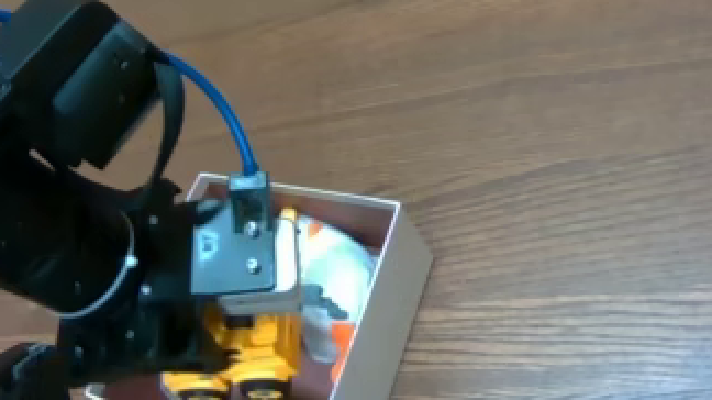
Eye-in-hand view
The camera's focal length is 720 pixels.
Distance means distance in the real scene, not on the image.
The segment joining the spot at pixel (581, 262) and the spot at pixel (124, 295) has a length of 0.339 m.
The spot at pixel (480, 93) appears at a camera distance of 0.667 m.
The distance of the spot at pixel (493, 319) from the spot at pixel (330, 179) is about 0.212 m.
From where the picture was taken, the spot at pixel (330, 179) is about 0.679 m away.
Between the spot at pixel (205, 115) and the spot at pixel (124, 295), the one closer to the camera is the spot at pixel (124, 295).
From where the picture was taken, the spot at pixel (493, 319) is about 0.552 m away.
